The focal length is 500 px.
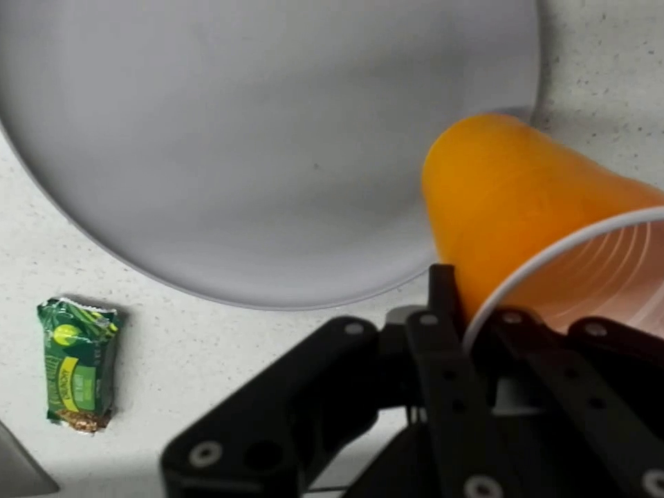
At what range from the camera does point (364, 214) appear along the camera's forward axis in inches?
11.54

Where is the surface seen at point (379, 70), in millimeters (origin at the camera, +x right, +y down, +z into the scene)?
(23, -87, 245)

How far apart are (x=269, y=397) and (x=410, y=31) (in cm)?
19.4

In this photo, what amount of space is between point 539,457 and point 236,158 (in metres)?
0.229

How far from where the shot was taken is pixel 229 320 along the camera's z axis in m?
0.358

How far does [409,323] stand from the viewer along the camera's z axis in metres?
0.122

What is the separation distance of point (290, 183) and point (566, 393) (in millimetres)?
216

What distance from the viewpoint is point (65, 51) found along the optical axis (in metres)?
0.249

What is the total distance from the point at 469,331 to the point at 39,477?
51.4 cm

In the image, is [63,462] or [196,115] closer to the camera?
[196,115]

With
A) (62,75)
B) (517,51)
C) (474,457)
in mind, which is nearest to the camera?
(474,457)

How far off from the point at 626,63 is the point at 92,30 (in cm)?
25.7

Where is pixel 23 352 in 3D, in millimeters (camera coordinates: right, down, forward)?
(-228, 77, 388)

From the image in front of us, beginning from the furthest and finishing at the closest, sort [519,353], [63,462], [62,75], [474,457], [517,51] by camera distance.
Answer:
[63,462] > [62,75] > [517,51] > [519,353] > [474,457]

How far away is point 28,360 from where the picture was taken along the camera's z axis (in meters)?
0.393

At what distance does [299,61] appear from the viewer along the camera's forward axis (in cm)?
24.6

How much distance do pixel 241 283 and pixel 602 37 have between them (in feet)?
0.792

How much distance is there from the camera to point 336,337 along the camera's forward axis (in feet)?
0.388

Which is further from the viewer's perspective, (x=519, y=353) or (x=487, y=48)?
(x=487, y=48)

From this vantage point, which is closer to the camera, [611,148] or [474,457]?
[474,457]

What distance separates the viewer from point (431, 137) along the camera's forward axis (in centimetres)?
26.3

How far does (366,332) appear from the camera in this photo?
120 millimetres

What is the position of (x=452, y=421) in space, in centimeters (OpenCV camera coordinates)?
(2.0, 2.8, 8.3)
